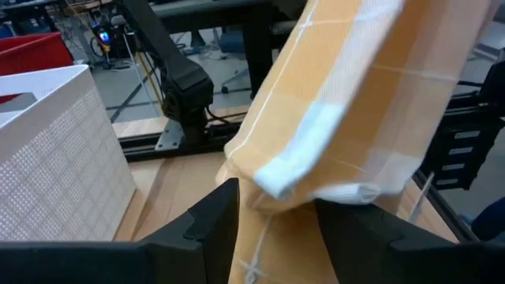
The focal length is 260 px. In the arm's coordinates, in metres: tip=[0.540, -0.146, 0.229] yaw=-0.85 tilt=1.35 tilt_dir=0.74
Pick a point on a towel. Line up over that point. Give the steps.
Towel: pixel (271, 229)
Spot straight below the gripper: (278, 189)
Gap right in the picture ~ -0.004 m
Gap up in the picture ~ -0.009 m
Picture right, in the arm's axes = (cos(yaw), sin(yaw)) = (cos(-0.85), sin(-0.85)) = (0.660, -0.751)
Picture up, in the arm's axes = (-sin(yaw), cos(yaw)) = (0.751, 0.660)
Move = gap right * picture right + gap up * picture up = -0.004 * (0.660, -0.751) + (-0.009) * (0.751, 0.660) = (-0.009, -0.003) m
Goal = tip + move = (0.540, -0.146) + (-0.009, -0.003) = (0.531, -0.149) m
Distance to move = sqrt((-0.009)**2 + (-0.003)**2) = 0.009 m
Lined up before the move (within 0.02 m)? 0.009 < 0.02, so yes
